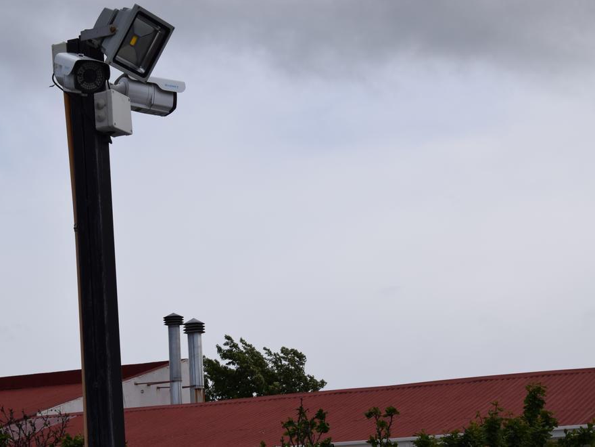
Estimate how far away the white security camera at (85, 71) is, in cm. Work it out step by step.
Edges: (53, 73), (109, 73)
Physical span ≈ 33.3 cm
Span in the image = 109 - 53 = 56 px
Focal length ≈ 2000 px
Distance from the camera = focal length × physical span / span in the image = 2000 × 33.3 / 56 = 1189.3 cm
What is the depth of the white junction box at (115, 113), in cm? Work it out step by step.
Edges: (113, 89), (113, 136)
Physical span ≈ 27.7 cm
Span in the image = 136 - 89 = 47 px
Distance from the camera = focal length × physical span / span in the image = 2000 × 27.7 / 47 = 1178.7 cm
